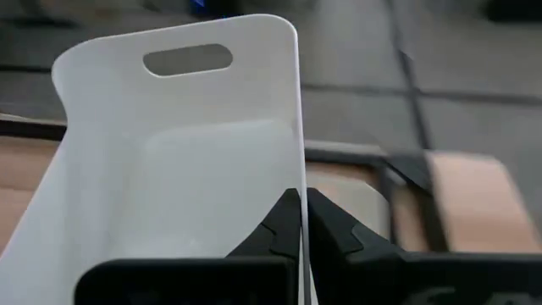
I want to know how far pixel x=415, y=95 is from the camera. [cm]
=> 187.9 centimetres
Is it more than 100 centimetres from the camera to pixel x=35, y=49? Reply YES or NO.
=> YES
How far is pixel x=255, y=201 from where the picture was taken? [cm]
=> 18.8 centimetres
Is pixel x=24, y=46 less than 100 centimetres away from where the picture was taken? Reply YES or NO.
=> NO
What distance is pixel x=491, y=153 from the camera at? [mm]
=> 1536 millimetres
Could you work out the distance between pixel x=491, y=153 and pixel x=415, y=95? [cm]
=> 58.9 centimetres
